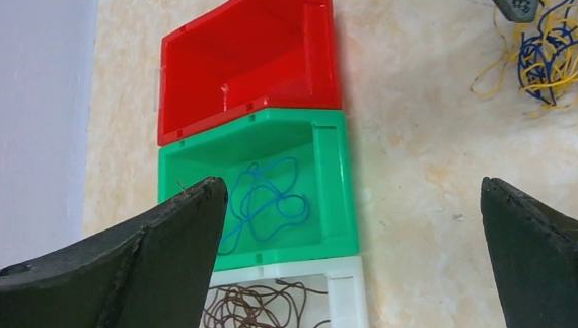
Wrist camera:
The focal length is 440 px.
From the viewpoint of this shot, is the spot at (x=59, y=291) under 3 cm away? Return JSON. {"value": false}
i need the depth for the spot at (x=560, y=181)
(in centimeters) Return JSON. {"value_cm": 28.0}
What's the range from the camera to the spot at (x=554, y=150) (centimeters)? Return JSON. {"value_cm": 28.5}
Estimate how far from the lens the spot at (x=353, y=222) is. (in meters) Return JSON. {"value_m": 0.347}
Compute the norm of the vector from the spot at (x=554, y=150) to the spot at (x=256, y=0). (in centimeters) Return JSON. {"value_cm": 28.3}
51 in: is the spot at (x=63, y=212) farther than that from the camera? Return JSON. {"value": false}
